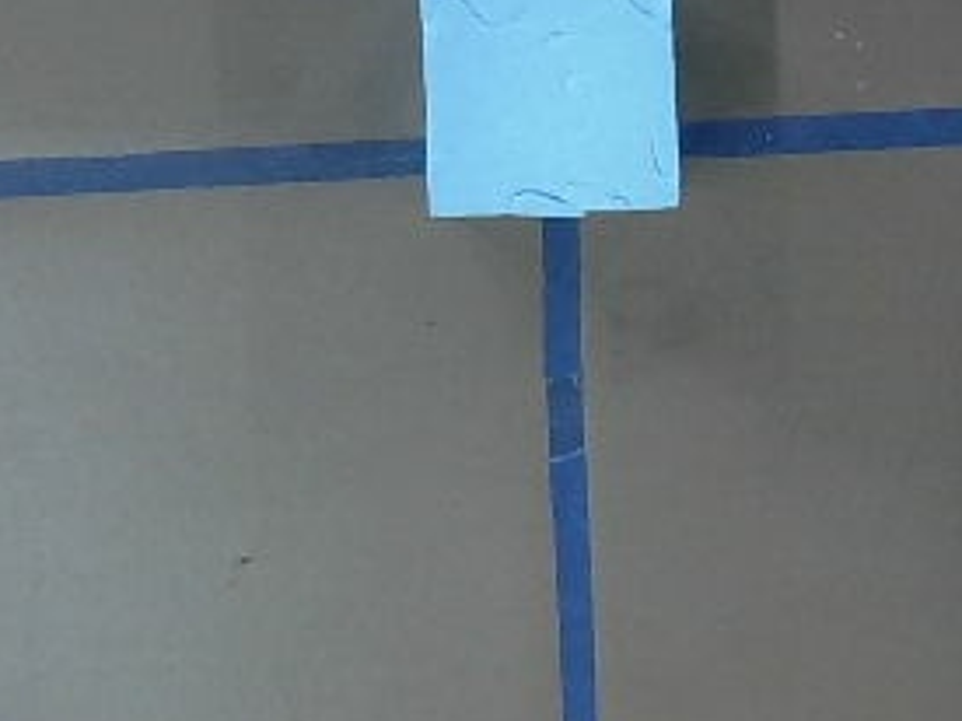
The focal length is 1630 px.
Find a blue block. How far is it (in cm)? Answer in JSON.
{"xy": [547, 47], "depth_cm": 37.4}
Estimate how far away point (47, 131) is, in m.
0.431
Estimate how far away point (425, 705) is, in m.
0.468
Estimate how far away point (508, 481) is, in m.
0.454
